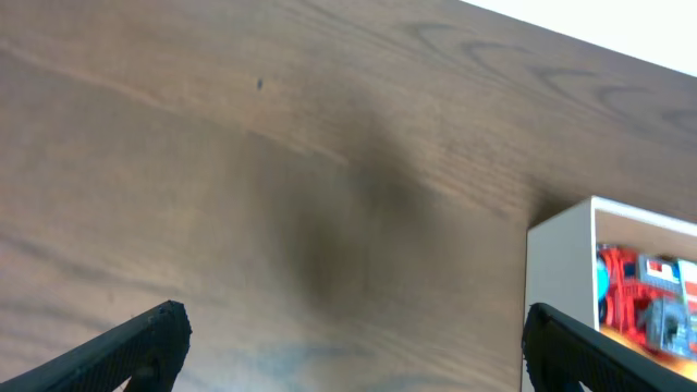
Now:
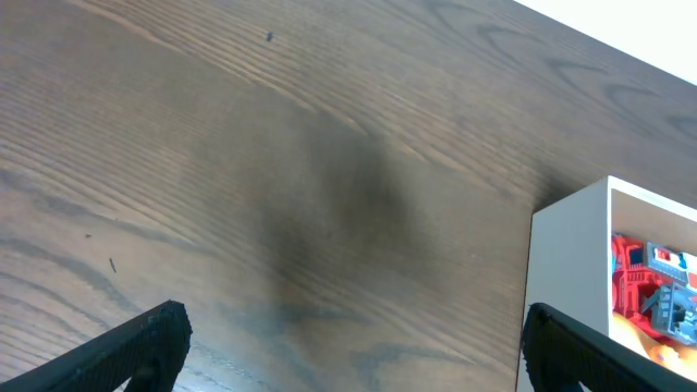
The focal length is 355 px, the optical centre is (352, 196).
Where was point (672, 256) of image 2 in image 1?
[664, 267]
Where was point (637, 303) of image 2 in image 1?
[633, 317]
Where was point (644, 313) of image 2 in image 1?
[639, 326]
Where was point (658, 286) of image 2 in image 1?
[651, 300]
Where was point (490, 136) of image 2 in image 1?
[481, 157]
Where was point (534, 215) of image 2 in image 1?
[528, 232]
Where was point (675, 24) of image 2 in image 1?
[661, 21]
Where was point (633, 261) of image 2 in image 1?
[626, 276]
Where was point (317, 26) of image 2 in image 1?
[304, 67]
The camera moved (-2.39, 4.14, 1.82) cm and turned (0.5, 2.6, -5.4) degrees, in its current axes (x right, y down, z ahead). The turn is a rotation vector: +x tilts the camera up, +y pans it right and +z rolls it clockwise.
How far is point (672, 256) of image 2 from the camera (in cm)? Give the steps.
In image 1: (664, 267)
Lens distortion: small
Corrected for the turn = (664, 267) rotated by (-0.5, -2.6, 5.4) degrees = (629, 295)
Disparity in x = 629 - 672 = -43 px
Pixels from centre = 629 - 352 = 277 px
Depth = (focal length × move right - pixels from centre × move ahead) / disparity = (355 × (-2.39) - 277 × 1.82) / (-43) = (-848.45 - 504.14) / (-43) = -1352.59 / (-43) = 31.5 cm
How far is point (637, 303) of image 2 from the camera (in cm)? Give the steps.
In image 1: (633, 317)
Lens distortion: small
Corrected for the turn = (633, 317) rotated by (-0.5, -2.6, 5.4) degrees = (596, 341)
Disparity in x = 596 - 637 = -41 px
Pixels from centre = 596 - 352 = 244 px
Depth = (focal length × move right - pixels from centre × move ahead) / disparity = (355 × (-2.39) - 244 × 1.82) / (-41) = (-848.45 - 444.08) / (-41) = -1292.53 / (-41) = 31.5 cm
